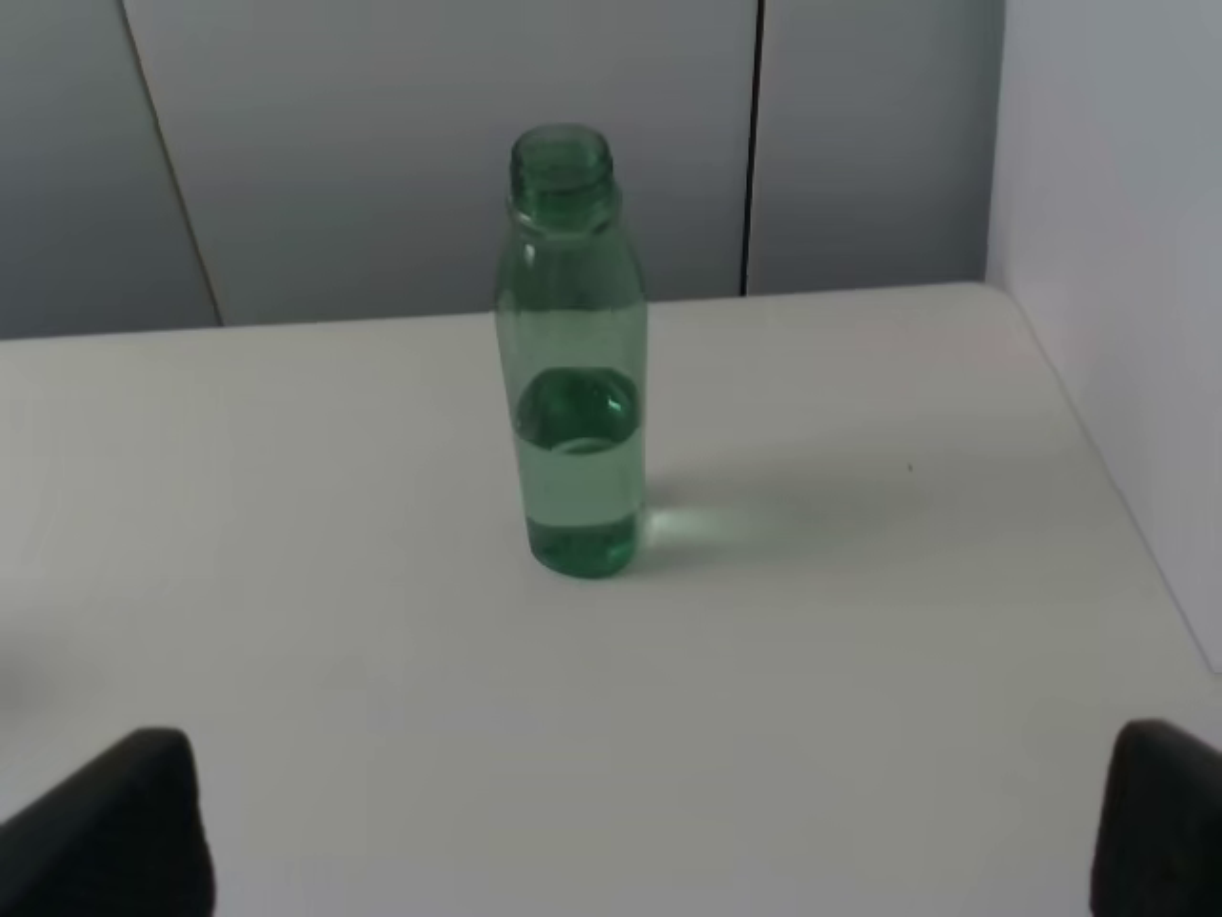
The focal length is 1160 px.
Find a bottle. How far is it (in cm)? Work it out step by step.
Position in the image: (575, 365)
Opposite edges: (501, 351), (646, 351)
Apparent span = 646 - 501 = 145 px
Physical span ~ 6.3 cm
Depth = focal length * physical span / apparent span = 1160 * 6.3 / 145 = 50.4 cm
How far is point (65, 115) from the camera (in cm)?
81.9
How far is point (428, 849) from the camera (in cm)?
48.1
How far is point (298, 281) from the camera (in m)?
0.93
